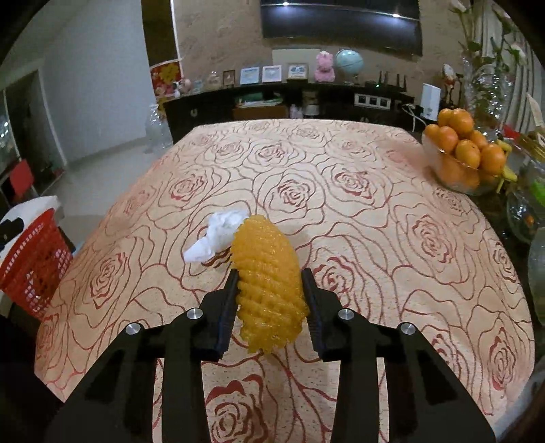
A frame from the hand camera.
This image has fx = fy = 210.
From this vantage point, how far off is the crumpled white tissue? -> 19.6 cm.
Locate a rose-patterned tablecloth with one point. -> <358, 211>
